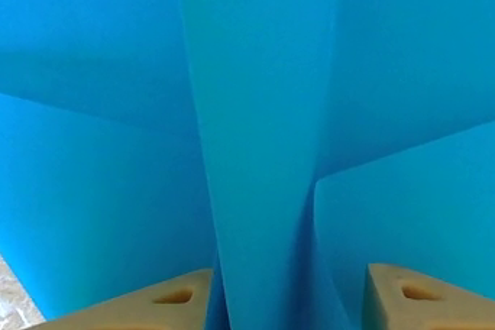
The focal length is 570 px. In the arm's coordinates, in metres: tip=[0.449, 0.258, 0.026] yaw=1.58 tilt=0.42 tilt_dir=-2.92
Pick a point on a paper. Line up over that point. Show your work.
Paper: at (126, 83)
Spot straight below the gripper: (298, 291)
Error right in the picture ~ -0.026 m
Error up in the picture ~ 0.035 m
Picture right, in the arm's axes = (cos(yaw), sin(yaw)) = (cos(1.58), sin(1.58)) = (-0.009, 1.000)
Picture up, in the arm's axes = (-sin(yaw), cos(yaw)) = (-1.000, -0.009)
Move = error right * picture right + error up * picture up = -0.026 * (-0.009, 1.000) + 0.035 * (-1.000, -0.009) = (-0.035, -0.026) m
Target = tip + move = (0.449, 0.258) + (-0.035, -0.026) = (0.414, 0.232) m
Length of the move = sqrt((-0.035)**2 + (-0.026)**2) = 0.044 m
Lined up before moving (within 0.02 m)? 0.044 >= 0.02, so no
